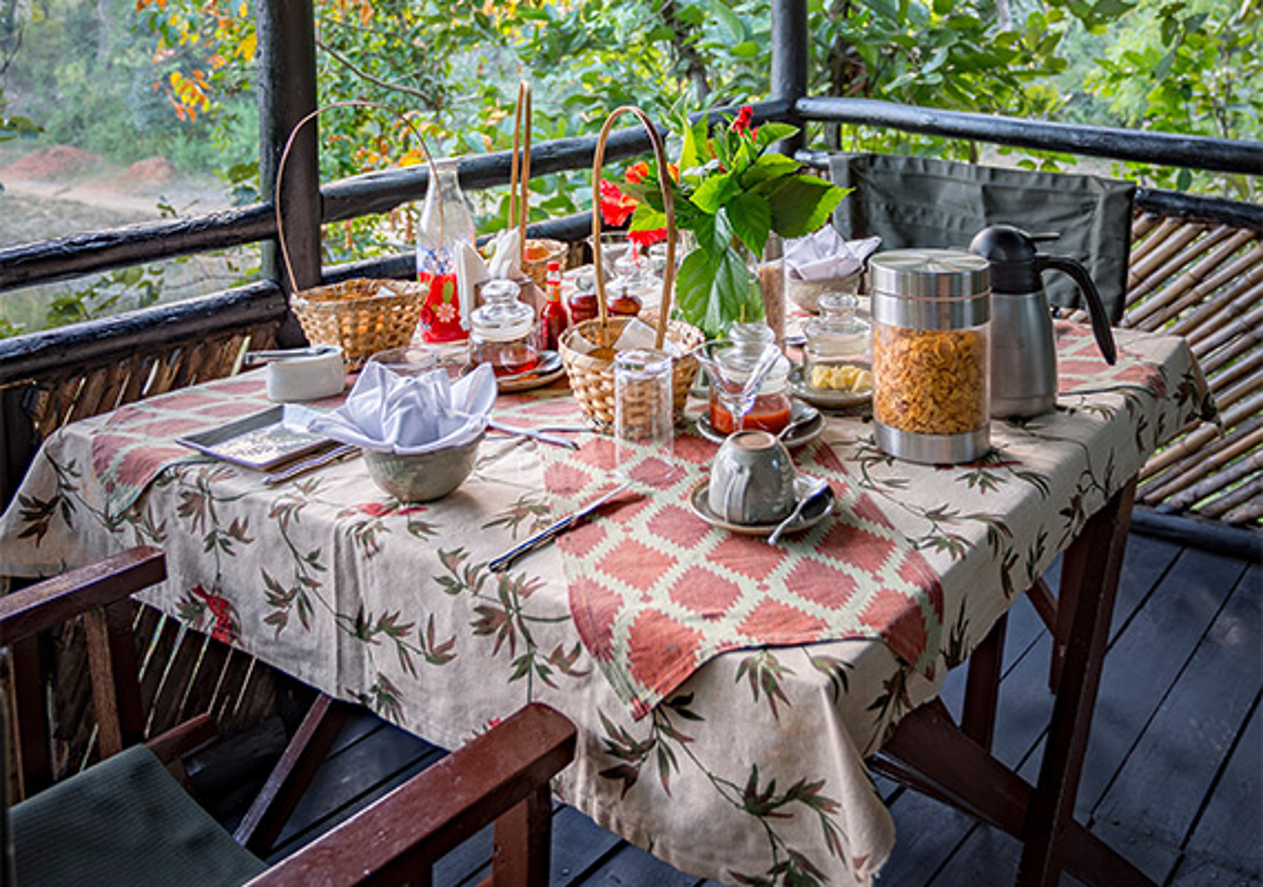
**Between point [1004, 256] and the cloth chair cover at pixel [989, 202], which is nearer the lens? Answer in a sentence.**
Point [1004, 256] is closer to the camera.

**For this image, is the camera closer to the flower arrangement or not, when compared with the pink diamond patterned table runner at pixel [727, 577]? Write 1 for yes and 0 for no.**
0

**Point [313, 517] — depth? No need to be exact. Tell me briefly.**
Roughly 1.7 m.

